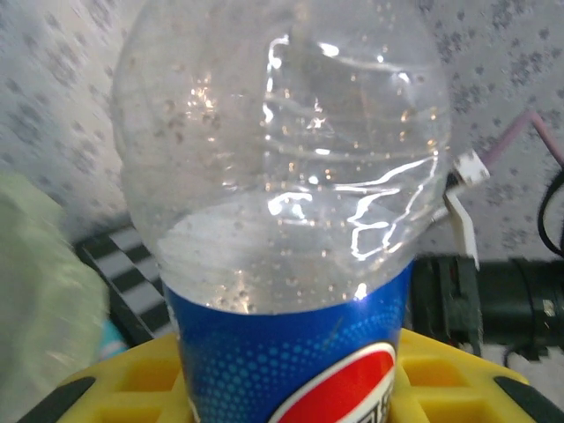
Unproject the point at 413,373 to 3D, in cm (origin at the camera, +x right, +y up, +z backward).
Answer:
(2.6, -3.3, -7.0)

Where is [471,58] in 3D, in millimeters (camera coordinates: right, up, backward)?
(290, 240, -535)

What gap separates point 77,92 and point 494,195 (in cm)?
66.4

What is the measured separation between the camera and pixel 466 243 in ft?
0.727

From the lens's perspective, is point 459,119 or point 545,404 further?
point 459,119

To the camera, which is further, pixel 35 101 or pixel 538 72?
pixel 538 72

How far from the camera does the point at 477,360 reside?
0.067 metres

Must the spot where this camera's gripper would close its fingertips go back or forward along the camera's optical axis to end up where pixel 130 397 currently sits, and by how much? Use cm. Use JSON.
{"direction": "back", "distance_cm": 3.5}

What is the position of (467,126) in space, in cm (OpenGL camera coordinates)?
(30.5, 14.4, -57.8)

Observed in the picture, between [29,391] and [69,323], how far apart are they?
33mm

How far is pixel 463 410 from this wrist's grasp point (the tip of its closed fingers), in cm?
4.5

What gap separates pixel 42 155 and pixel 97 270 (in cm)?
17.2

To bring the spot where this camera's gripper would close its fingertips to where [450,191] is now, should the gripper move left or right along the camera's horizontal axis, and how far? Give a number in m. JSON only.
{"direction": "right", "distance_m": 0.109}

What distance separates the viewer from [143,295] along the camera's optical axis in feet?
1.543

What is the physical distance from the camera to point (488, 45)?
0.514m

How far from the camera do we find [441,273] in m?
0.192

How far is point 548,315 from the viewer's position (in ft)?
0.661

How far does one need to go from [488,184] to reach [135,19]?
23.94 inches

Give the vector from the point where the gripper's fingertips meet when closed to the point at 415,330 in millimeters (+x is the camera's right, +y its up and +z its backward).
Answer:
(71, -31, -98)

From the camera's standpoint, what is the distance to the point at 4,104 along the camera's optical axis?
396 millimetres

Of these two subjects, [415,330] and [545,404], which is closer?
[545,404]

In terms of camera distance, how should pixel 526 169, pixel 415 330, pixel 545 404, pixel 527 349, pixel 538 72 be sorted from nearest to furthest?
1. pixel 545 404
2. pixel 415 330
3. pixel 527 349
4. pixel 538 72
5. pixel 526 169

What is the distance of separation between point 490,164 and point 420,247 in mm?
222

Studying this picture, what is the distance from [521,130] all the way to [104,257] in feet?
2.187

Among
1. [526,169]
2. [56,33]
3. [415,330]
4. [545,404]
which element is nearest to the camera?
[545,404]

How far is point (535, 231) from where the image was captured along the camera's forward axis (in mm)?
574

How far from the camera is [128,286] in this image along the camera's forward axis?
479 millimetres
